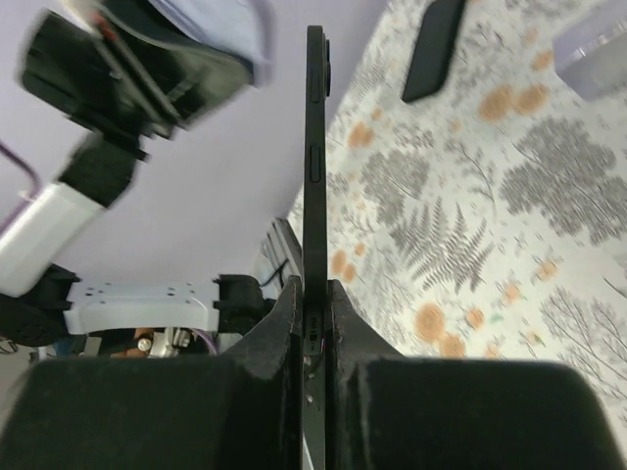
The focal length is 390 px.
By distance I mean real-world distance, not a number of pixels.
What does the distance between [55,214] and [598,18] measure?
512mm

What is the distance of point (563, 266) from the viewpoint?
0.294 meters

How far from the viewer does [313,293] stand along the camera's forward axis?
12.5 centimetres

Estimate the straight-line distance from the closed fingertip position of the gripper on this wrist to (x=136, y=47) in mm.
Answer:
237

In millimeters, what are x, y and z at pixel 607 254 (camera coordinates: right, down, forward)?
(207, 11, 270)

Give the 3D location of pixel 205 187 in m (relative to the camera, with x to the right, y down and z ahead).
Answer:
(-0.235, -0.108, 0.804)

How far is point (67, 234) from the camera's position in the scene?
41.9 centimetres

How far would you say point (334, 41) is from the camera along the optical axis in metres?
0.729

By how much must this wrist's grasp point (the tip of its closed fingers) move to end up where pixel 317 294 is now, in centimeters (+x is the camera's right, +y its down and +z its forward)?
(0.2, -0.1, -2.4)

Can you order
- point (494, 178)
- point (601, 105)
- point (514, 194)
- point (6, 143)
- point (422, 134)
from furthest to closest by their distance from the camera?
point (6, 143)
point (422, 134)
point (494, 178)
point (514, 194)
point (601, 105)

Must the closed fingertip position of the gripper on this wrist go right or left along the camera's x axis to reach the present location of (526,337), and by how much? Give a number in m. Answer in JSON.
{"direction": "right", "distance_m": 0.170}

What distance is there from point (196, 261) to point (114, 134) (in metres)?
0.555

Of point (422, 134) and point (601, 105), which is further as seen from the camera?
point (422, 134)

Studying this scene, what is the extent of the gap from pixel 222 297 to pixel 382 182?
28.3cm

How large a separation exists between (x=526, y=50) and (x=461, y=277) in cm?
23.6

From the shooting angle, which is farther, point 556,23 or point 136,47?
point 556,23

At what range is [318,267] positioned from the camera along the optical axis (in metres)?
0.126

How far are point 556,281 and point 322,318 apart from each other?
0.252 metres

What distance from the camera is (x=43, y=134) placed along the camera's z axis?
2.155ft

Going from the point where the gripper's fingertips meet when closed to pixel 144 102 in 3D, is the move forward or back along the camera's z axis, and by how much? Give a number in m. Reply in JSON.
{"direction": "forward", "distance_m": 0.147}

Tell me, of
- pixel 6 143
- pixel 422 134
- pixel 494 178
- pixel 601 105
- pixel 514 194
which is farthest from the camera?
pixel 6 143

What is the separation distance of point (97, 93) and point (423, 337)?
38.2 cm

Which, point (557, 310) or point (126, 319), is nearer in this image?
point (557, 310)

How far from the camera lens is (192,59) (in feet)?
0.855

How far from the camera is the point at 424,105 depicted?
1.651 ft

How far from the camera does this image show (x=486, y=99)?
409 millimetres

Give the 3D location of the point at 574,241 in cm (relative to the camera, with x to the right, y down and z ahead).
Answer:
(19.8, 0.2, 29.2)
